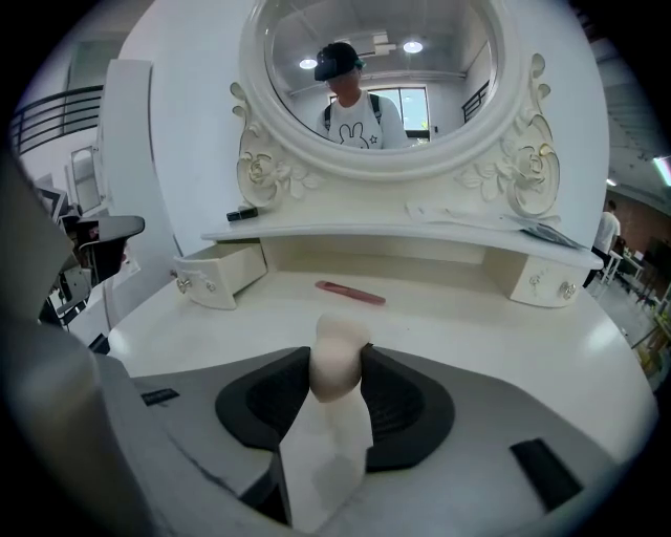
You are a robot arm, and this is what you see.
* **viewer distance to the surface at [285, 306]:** 20 cm
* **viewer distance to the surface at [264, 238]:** 25 cm
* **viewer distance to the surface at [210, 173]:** 38 cm
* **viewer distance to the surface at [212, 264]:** 17 cm
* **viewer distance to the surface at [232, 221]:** 32 cm
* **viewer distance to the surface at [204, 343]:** 15 cm
